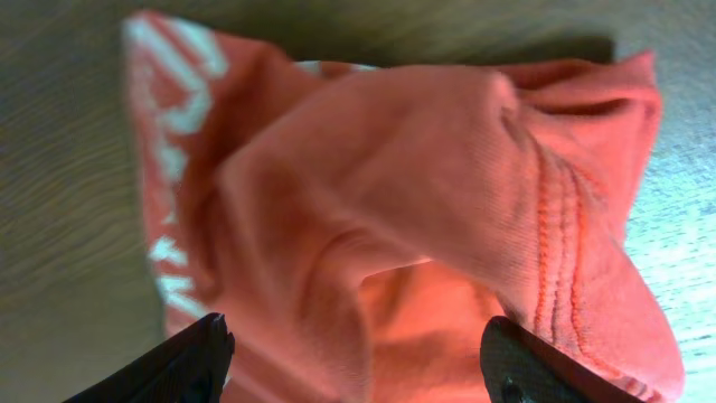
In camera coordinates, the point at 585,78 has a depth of 0.13 m.
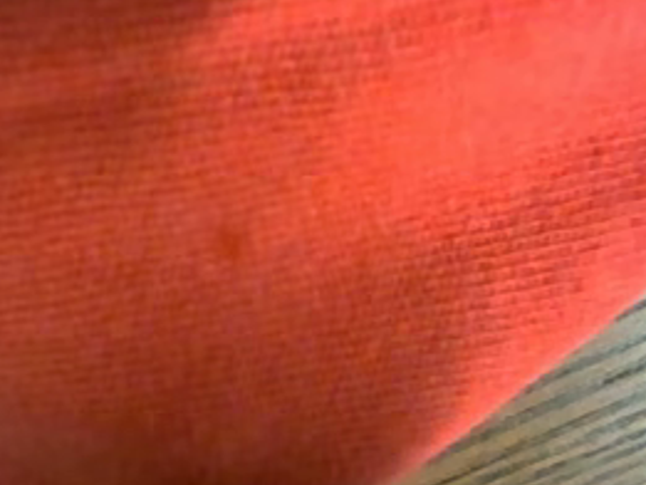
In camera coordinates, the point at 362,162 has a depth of 0.07 m.
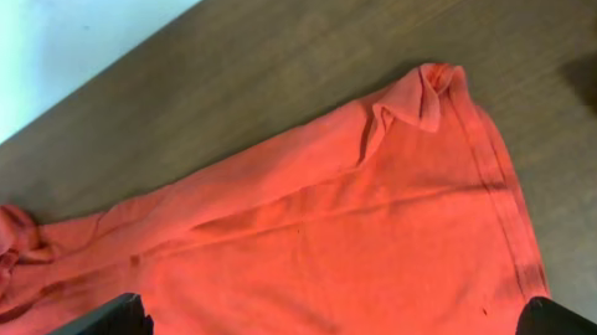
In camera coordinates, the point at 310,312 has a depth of 0.33 m.
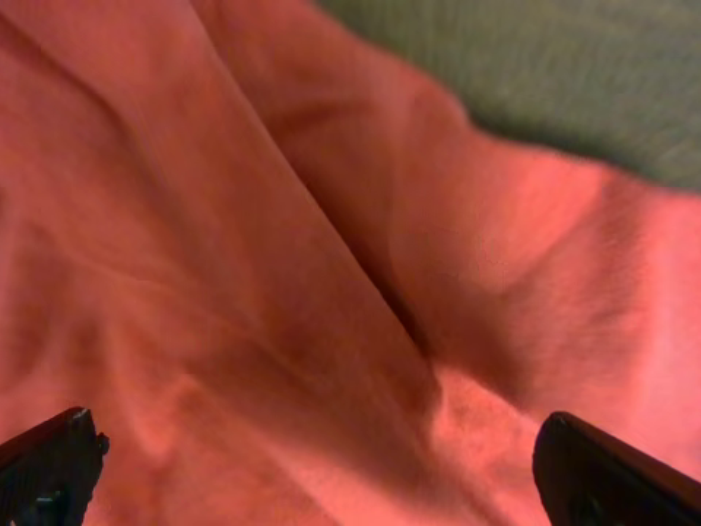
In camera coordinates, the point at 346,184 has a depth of 0.13 m.
